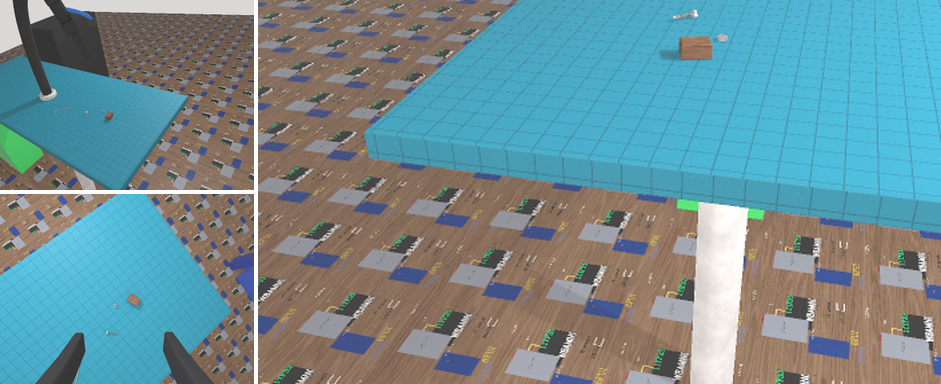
what's the real distance the hex key @ [77, 375] to the block @ [133, 299]
(in inches) Leave out the unit. -> 10.5
Range to pixel [87, 307] in inches? Leave out the unit. -> 14.2
What's the distance from my viewpoint to pixel [169, 200] in inches? Leave out the unit. -> 54.7
hey which is further back, pixel [44, 209] or the bolt @ [110, 332] -> pixel [44, 209]
What distance is there between the bolt @ [110, 332] and pixel [28, 306] in inches? Leave out the unit. -> 9.2
What depth would a depth sensor at the camera report for the block @ [133, 299] in inches? Leave out the unit. -> 14.3
How far away from the viewer does pixel [15, 218] sit in inches? Leave out the unit. -> 45.4
Depth reading at the hex key @ [77, 375] in inches? Leave out the unit. -> 13.9
